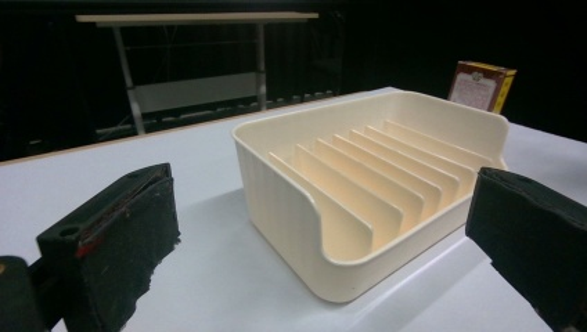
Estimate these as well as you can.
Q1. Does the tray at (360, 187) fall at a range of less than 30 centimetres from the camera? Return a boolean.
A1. True

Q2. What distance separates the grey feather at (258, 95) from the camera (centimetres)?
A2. No grey feather in view, so I can't say.

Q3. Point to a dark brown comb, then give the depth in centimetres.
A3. This image doesn't seem to have a dark brown comb in it.

